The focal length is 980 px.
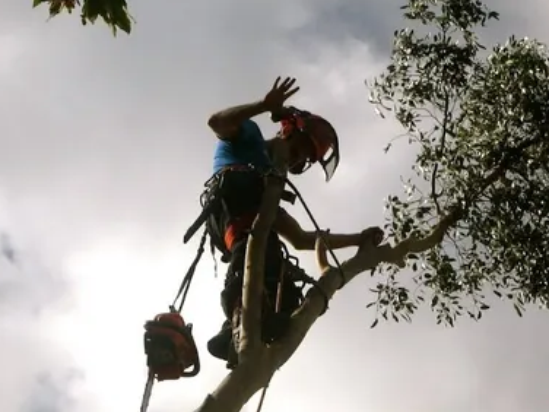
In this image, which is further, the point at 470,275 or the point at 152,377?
the point at 470,275

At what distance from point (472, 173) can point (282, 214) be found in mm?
3748

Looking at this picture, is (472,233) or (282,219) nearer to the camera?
(282,219)

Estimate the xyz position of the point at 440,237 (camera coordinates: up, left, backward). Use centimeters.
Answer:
(-30, -155, -928)

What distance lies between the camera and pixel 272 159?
665cm

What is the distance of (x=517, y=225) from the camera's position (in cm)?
1029

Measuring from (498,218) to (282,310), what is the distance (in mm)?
4933

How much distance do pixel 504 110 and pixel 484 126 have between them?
270 millimetres

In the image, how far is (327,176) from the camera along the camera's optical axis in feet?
21.8

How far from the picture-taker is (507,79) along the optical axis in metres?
10.7

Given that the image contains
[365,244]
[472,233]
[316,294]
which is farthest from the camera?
[472,233]

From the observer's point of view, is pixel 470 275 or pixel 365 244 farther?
pixel 470 275

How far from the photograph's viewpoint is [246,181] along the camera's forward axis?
658cm

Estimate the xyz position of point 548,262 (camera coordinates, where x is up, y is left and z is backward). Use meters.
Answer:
(-0.59, -2.86, -10.42)

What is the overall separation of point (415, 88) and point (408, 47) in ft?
1.53

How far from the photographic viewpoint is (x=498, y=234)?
10.3 meters

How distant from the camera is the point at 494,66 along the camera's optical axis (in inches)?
428

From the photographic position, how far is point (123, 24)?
423cm

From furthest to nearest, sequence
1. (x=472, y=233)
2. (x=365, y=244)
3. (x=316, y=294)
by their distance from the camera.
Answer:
(x=472, y=233) > (x=365, y=244) > (x=316, y=294)

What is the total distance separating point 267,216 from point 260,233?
5.3 inches

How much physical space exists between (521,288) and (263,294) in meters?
5.71

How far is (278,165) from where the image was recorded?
260 inches

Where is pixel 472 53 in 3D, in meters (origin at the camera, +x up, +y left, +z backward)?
(1.69, -2.19, -11.04)
